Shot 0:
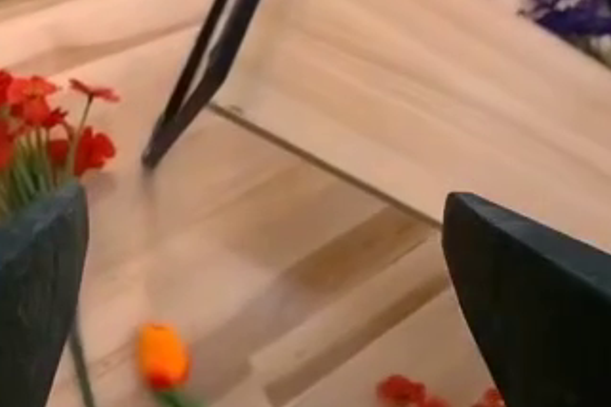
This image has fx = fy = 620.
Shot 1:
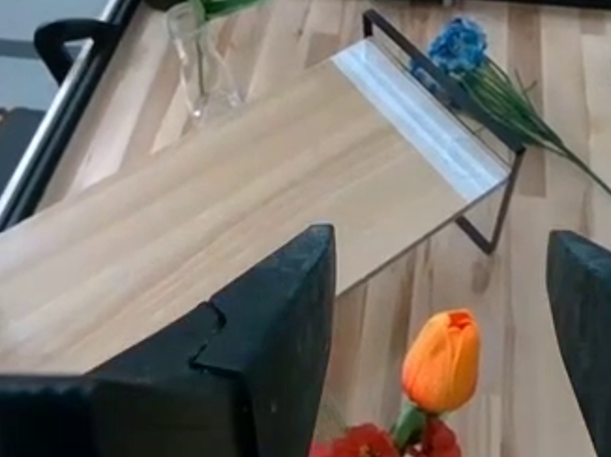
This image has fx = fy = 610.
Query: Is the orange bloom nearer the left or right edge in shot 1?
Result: right
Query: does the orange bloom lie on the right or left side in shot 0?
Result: left
